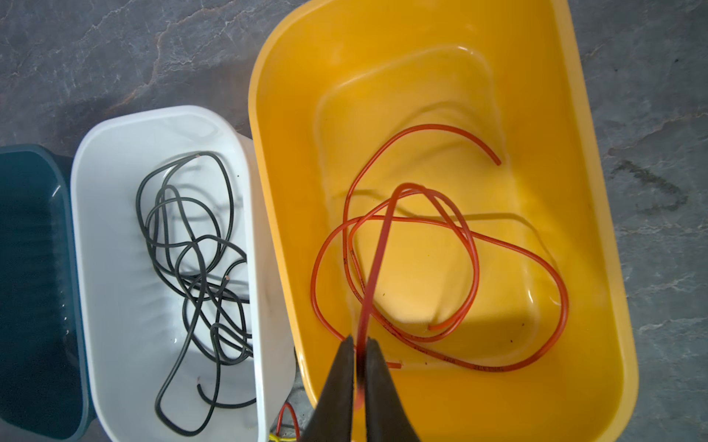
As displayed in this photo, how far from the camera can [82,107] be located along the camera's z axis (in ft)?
0.92

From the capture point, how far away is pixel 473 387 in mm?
164

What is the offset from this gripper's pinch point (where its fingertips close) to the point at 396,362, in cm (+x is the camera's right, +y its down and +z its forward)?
(3.1, 6.0, 10.0)

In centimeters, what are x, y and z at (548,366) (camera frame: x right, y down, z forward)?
(11.3, 8.6, 14.8)

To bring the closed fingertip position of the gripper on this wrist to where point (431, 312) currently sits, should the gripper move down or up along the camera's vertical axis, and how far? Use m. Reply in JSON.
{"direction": "down", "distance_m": 0.021}

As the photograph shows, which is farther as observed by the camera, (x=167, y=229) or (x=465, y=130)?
(x=167, y=229)

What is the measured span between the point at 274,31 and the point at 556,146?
6.37 inches

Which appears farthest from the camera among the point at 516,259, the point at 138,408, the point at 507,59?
the point at 138,408

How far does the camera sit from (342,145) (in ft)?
0.65

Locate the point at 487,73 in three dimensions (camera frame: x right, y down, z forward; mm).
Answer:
(87, -87, 166)

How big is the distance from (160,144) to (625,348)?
320 mm

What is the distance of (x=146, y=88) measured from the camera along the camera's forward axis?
0.25 metres

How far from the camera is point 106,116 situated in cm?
27.0

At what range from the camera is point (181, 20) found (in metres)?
0.24

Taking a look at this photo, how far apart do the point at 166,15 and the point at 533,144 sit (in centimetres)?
33.6

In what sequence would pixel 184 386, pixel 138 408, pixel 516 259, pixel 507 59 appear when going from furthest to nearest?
pixel 184 386
pixel 138 408
pixel 516 259
pixel 507 59

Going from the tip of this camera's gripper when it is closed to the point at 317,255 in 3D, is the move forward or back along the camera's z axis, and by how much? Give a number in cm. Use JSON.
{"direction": "forward", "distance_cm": 8.5}

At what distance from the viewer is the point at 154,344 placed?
9.44 inches

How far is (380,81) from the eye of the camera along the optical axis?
0.19 meters

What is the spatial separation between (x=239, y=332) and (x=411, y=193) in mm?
200

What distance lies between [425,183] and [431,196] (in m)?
0.01

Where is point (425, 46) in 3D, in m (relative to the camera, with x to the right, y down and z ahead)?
(0.046, -0.108, 0.172)

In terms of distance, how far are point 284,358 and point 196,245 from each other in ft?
0.39

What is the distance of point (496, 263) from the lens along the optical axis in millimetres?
176

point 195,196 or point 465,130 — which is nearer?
point 465,130

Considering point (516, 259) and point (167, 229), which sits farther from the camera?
point (167, 229)

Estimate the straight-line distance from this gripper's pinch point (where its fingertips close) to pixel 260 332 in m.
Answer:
0.09
